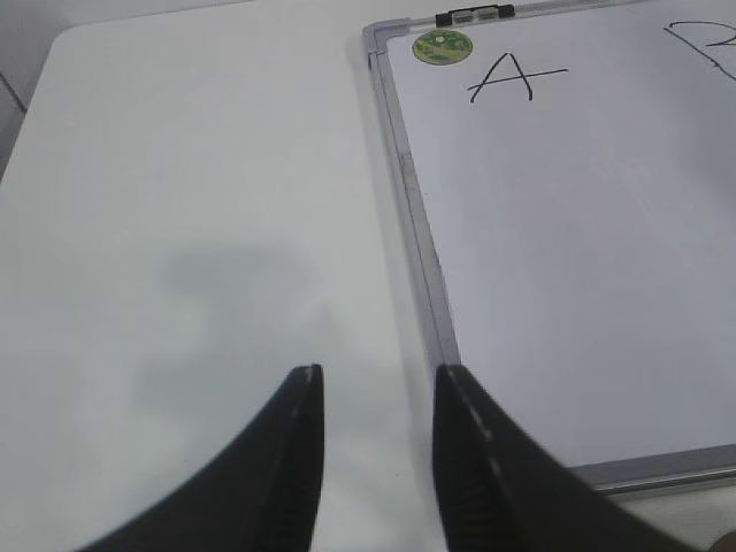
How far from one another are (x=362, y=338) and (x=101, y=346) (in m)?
0.175

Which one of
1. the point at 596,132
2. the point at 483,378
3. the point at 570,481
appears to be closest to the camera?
the point at 570,481

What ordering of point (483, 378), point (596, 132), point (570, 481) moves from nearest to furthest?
point (570, 481) < point (483, 378) < point (596, 132)

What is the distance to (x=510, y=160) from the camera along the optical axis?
1.524ft

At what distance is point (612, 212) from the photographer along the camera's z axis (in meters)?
0.428

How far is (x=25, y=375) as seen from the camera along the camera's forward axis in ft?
1.206

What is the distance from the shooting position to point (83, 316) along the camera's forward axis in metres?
0.396

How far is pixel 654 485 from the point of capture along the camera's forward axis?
31.0 centimetres

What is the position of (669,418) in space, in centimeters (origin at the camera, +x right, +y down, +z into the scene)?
(17.3, 9.2, 33.0)

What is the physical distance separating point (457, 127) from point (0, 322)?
0.380 m

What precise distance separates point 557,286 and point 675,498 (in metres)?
0.142

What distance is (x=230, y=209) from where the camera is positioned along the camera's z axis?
45.7cm

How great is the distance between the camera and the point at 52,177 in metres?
0.483

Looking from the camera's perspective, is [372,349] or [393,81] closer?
[372,349]

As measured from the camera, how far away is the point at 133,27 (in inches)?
24.89

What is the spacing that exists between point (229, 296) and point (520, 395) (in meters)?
0.209

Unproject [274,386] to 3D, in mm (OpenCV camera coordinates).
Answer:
(-62, 81, 361)

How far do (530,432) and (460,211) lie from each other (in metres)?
0.175

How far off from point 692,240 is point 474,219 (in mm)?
155

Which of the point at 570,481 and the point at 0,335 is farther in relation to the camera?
the point at 0,335

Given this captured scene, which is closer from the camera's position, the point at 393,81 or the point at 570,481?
the point at 570,481

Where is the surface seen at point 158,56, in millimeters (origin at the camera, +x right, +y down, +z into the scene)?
(-223, -212, 594)

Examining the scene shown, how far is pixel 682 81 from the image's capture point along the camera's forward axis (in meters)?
0.520
